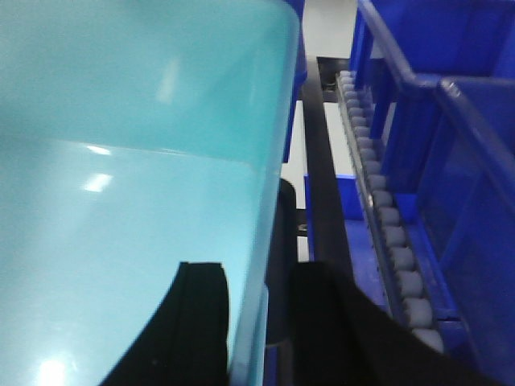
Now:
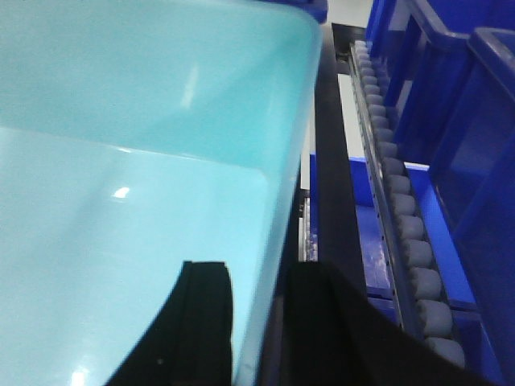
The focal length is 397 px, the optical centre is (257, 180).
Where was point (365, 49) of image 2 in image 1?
[350, 79]
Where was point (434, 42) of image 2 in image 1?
[405, 90]
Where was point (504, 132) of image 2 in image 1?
[471, 175]
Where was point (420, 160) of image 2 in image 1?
[406, 191]
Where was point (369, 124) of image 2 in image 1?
[359, 156]
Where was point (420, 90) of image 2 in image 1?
[399, 130]
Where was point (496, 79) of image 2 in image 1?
[459, 130]
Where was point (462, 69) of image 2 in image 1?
[433, 112]
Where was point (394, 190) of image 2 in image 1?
[386, 221]
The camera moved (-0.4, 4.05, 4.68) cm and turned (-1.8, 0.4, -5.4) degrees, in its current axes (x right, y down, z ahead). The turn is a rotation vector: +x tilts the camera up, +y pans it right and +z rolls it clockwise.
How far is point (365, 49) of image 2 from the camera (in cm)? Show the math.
Match in image 1: (350, 79)
Lens distortion: small
Corrected for the turn = (350, 79) rotated by (1.8, -0.4, 5.4) degrees = (358, 75)
Parallax in y = 75 - 49 = 26 px
Pixels from centre = 75 - 180 = -105 px
Depth = (focal length × move down - pixels from centre × move ahead) / parallax = (397 × 4.05 - (-105) × 4.68) / 26 = (1607.85 - (-491.4)) / 26 = 2099.25 / 26 = 80.7 cm
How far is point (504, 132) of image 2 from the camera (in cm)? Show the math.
Match in image 1: (471, 175)
Lens distortion: small
Corrected for the turn = (471, 175) rotated by (1.8, -0.4, 5.4) degrees = (468, 183)
Parallax in y = 183 - 132 = 51 px
Pixels from centre = 183 - 180 = 3 px
Depth = (focal length × move down - pixels from centre × move ahead) / parallax = (397 × 4.05 - 3 × 4.68) / 51 = (1607.85 - 14.04) / 51 = 1593.81 / 51 = 31.3 cm
